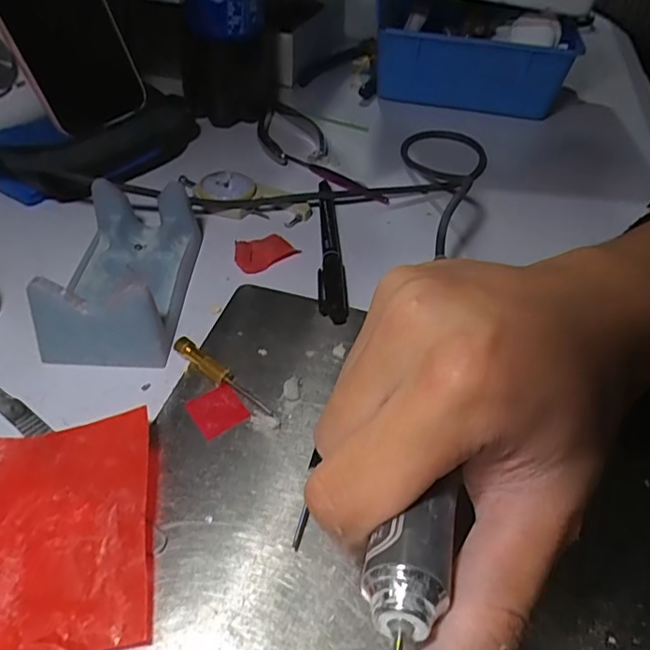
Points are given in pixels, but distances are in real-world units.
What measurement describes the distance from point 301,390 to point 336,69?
42.7 centimetres

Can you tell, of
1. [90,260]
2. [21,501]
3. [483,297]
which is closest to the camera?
[483,297]

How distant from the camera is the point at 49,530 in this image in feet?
0.625

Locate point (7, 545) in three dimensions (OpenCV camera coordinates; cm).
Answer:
(-11.4, 8.0, 18.8)

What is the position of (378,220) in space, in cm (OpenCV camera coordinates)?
(3.7, -7.2, 36.1)

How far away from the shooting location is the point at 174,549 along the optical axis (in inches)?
7.54

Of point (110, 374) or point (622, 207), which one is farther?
point (622, 207)

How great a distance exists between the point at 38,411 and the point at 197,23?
1.016ft

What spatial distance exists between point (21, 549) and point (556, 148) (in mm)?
603

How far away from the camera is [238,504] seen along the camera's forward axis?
0.205 meters

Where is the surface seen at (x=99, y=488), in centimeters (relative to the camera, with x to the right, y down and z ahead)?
(-8.6, 6.3, 20.0)

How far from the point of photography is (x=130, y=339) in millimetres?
244

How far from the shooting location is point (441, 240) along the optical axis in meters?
0.282

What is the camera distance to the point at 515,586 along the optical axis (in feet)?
0.407

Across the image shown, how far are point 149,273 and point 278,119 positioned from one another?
248mm

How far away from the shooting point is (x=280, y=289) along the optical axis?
0.297 meters

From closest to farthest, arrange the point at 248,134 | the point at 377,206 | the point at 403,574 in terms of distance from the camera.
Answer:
the point at 403,574
the point at 377,206
the point at 248,134

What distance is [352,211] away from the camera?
36.5cm

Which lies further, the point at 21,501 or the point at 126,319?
the point at 126,319

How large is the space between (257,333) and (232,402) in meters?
0.046

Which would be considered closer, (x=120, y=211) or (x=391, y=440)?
(x=391, y=440)

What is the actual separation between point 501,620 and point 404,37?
50.8 centimetres

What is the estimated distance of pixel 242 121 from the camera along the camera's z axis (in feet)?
1.492
